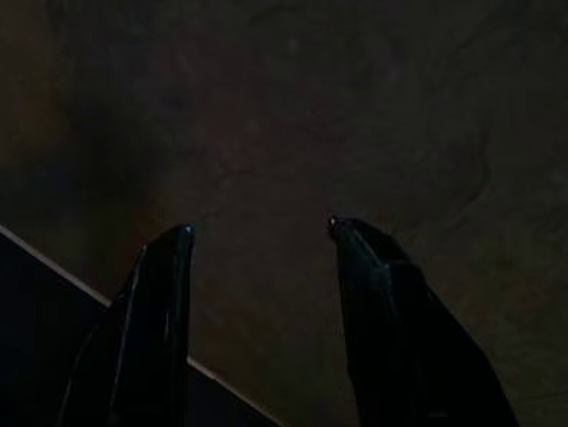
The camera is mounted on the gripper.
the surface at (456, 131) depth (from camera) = 23.5cm.
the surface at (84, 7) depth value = 27.0cm.
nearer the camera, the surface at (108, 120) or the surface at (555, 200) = The surface at (555, 200).
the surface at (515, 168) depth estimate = 23.5cm.
